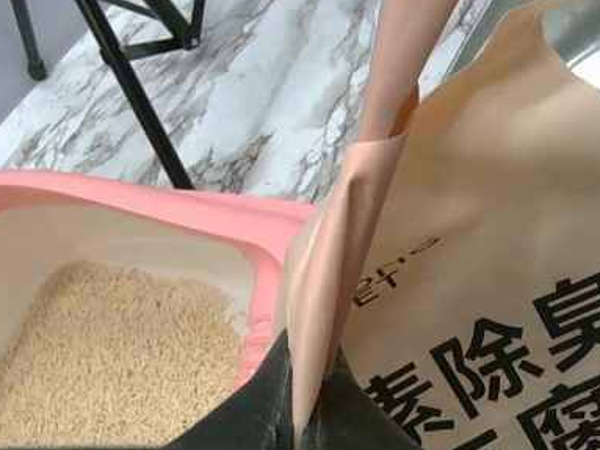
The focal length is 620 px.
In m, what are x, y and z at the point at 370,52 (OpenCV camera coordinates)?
(0.056, -0.136, 0.494)

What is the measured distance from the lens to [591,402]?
156 mm

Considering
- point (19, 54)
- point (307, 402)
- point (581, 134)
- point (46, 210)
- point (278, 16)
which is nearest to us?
point (307, 402)

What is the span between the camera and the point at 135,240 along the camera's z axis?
0.478 metres

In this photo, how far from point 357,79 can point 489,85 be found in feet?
1.185

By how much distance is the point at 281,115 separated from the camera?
1.656 ft

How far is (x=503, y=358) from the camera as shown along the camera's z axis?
0.154 meters

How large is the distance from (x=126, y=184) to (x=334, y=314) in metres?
0.270

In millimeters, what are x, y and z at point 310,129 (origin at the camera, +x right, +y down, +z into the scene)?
(9, -73, 482)

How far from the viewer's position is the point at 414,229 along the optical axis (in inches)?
5.62

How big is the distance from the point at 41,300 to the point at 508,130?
460 mm

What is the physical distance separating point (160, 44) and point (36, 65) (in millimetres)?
231

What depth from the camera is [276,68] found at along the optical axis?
0.534 metres

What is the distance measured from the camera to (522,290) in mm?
149

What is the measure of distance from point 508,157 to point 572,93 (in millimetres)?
19

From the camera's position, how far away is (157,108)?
1.908ft

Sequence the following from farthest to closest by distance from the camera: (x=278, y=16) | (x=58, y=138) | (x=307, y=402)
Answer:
(x=58, y=138) → (x=278, y=16) → (x=307, y=402)

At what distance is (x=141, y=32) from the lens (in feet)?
2.148

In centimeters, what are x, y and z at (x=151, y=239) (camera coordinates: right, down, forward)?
(-10.8, 1.1, 45.4)

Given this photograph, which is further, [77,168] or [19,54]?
[19,54]

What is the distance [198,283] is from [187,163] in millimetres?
120
